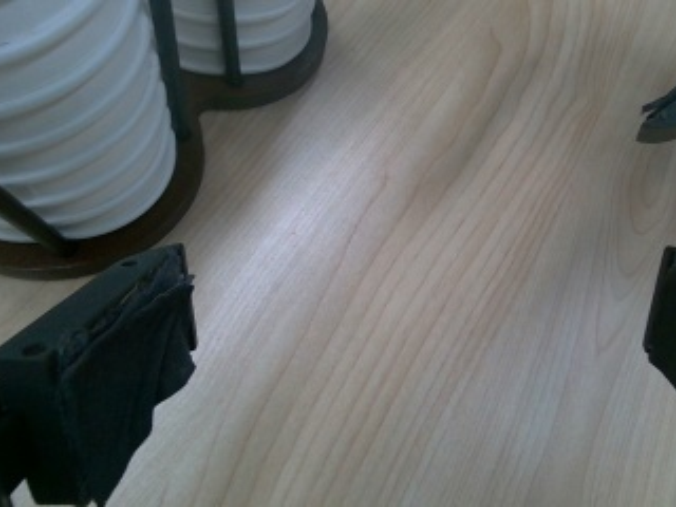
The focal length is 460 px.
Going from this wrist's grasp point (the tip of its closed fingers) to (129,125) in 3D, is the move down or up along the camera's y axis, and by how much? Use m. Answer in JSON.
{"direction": "up", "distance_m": 0.041}

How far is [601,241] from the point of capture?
22.6 cm

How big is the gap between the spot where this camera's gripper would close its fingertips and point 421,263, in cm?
9.8

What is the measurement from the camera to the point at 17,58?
10.2cm

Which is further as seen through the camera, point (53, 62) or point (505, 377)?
point (505, 377)

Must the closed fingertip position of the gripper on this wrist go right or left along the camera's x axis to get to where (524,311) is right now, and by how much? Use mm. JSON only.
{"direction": "right", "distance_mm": 68}

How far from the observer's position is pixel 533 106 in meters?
0.255

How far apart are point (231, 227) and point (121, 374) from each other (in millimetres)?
133

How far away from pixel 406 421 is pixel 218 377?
0.244 ft

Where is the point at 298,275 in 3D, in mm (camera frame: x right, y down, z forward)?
(-16, 9, 195)

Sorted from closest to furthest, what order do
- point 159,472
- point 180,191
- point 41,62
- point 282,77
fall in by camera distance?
point 41,62
point 159,472
point 180,191
point 282,77

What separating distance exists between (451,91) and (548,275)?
113 mm

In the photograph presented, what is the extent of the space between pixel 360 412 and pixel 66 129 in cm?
13.4

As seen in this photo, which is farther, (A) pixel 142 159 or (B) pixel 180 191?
(B) pixel 180 191

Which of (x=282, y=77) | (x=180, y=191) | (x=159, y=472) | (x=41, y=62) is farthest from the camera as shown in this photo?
(x=282, y=77)

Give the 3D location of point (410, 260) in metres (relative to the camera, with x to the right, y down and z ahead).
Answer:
(0.033, 0.003, 0.206)

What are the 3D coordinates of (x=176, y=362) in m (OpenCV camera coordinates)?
(-0.029, 0.020, 0.085)

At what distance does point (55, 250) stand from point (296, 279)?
3.39 inches

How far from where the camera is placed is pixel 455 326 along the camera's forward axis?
197mm

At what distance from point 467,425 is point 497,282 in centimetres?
6.6

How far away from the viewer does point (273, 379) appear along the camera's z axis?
0.178 m

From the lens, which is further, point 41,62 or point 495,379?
point 495,379

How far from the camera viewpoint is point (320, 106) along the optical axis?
231mm

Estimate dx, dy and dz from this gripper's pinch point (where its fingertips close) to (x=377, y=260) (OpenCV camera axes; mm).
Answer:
(-1, 1, 93)

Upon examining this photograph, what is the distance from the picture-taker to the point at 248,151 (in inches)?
8.45

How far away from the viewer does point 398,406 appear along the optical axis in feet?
0.592

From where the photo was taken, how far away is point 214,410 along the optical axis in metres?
0.170
